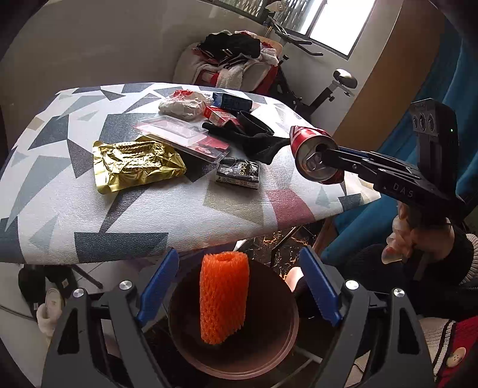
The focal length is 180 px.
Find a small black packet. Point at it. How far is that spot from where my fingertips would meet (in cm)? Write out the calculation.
Where the fingertips would meet: at (237, 246), depth ≈ 13.1 cm
Small black packet: at (239, 173), depth ≈ 27.2 cm
Forward = object depth − fingertip depth = 27.2 − 13.1 = 14.1 cm
Right of the fingertips ≈ 0.3 cm
Down from the fingertips ≈ -7.2 cm
Total distance = √(forward² + right² + down²) = √(14.1² + 0.3² + (-7.2)²) = 15.8 cm
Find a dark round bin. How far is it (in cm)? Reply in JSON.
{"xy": [275, 352], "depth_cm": 27.0}
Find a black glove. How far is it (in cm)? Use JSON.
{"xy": [254, 140], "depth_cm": 32.1}
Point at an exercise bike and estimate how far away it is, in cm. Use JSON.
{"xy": [329, 92], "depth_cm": 111.8}
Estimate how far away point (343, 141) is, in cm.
98.2
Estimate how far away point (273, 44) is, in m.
1.021
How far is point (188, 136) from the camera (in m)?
0.293
